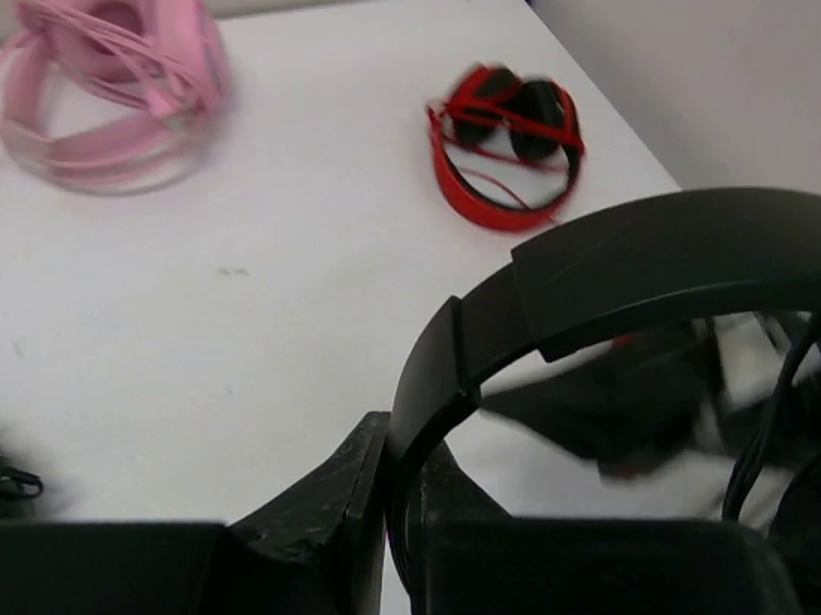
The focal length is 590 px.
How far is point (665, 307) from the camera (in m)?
0.075
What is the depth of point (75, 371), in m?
0.451
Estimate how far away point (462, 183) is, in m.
0.593
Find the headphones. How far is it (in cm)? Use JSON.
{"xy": [535, 108], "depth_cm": 61.6}
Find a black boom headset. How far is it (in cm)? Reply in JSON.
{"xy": [622, 270], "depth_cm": 8.1}
